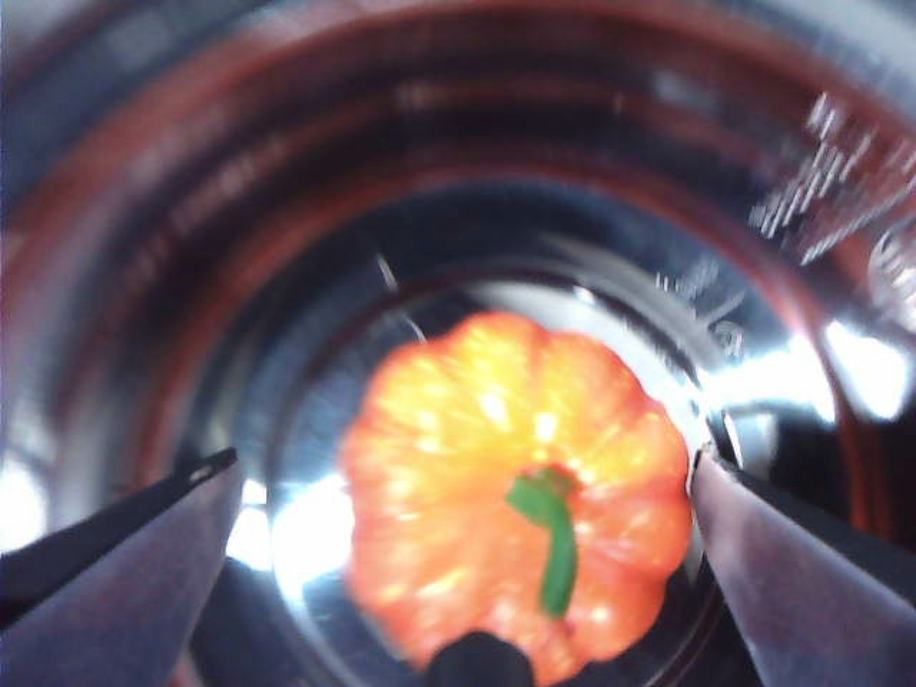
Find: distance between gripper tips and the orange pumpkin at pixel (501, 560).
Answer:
around 2.7 cm
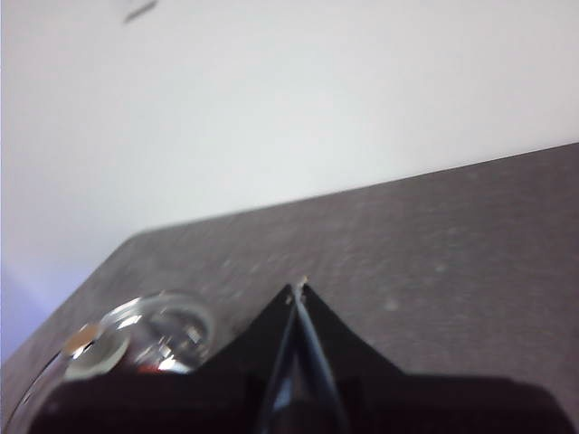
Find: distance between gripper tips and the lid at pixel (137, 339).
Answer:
around 43.9 cm
